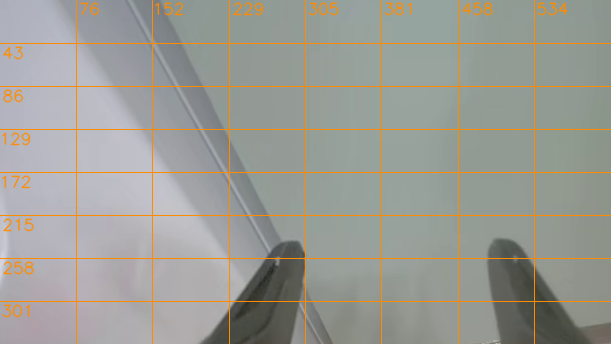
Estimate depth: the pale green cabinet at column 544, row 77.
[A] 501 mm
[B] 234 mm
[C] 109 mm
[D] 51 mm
[B]
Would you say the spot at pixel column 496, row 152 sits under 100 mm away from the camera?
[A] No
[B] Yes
[A]
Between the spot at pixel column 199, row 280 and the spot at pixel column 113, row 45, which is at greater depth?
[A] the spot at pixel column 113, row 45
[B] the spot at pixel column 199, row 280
[B]
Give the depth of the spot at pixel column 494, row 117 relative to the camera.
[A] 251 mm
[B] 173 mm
[A]
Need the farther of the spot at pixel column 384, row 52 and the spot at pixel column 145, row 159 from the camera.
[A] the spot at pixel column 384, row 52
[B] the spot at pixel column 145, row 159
[B]
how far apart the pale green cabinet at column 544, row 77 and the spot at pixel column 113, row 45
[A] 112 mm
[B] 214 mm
[B]
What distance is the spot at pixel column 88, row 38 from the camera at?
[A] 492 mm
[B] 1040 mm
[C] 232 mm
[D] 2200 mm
[C]
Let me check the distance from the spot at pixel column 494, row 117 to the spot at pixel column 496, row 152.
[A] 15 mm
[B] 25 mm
[B]
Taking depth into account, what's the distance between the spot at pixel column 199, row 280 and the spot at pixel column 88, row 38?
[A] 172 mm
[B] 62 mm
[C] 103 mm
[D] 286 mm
[A]
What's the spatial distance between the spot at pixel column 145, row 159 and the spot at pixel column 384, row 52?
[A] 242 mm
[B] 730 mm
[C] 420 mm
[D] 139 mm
[D]
